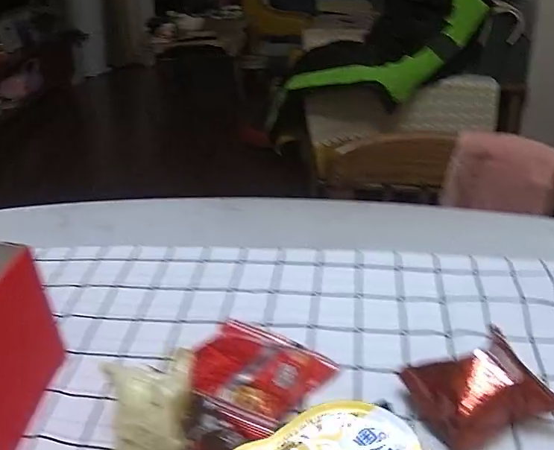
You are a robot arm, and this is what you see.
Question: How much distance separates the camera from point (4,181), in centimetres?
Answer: 268.6 cm.

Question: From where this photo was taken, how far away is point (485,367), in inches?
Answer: 13.2 in.

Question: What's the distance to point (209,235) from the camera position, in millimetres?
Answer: 595 mm.

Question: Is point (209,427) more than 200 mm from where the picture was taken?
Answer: Yes.

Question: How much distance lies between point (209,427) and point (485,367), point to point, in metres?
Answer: 0.182 m.

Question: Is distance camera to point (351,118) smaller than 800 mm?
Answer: No.

